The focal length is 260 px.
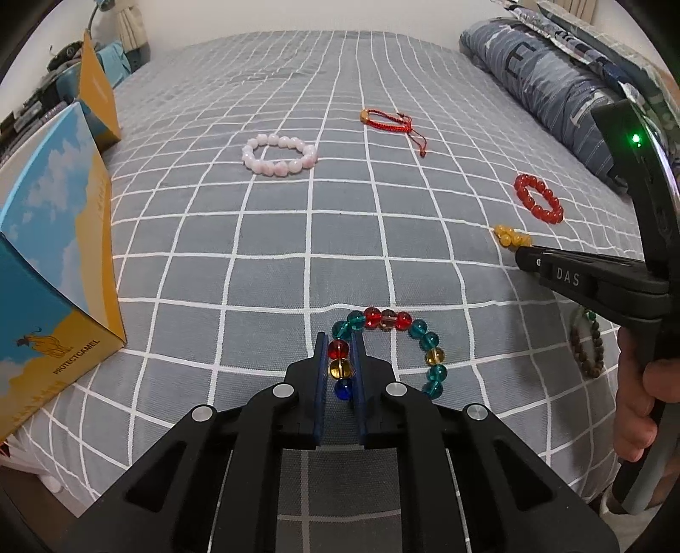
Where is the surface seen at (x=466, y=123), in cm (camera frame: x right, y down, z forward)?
(20.9, -25.3, 33.3)

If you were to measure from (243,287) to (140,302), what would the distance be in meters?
0.078

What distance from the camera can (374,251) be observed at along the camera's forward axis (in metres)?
0.167

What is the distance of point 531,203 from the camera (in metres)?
0.217

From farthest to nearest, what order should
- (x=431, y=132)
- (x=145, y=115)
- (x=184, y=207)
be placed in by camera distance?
(x=145, y=115), (x=431, y=132), (x=184, y=207)

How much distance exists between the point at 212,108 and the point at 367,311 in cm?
40.8

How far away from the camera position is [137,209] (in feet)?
0.589

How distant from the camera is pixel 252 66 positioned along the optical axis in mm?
501

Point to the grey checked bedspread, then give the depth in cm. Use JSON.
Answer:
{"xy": [272, 238], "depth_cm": 16.8}

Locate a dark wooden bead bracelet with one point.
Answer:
[589,345]

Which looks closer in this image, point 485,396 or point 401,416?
point 401,416

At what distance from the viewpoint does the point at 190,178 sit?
202mm

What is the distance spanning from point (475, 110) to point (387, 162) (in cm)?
38.0

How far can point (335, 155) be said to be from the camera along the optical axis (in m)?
0.227

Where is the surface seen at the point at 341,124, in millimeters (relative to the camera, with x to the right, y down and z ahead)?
(3, -184, 272)

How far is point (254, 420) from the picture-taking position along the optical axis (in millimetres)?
59

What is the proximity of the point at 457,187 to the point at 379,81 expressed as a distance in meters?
0.410

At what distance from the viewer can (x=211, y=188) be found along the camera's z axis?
193mm

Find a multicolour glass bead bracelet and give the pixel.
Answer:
[419,330]

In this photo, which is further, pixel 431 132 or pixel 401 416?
pixel 431 132
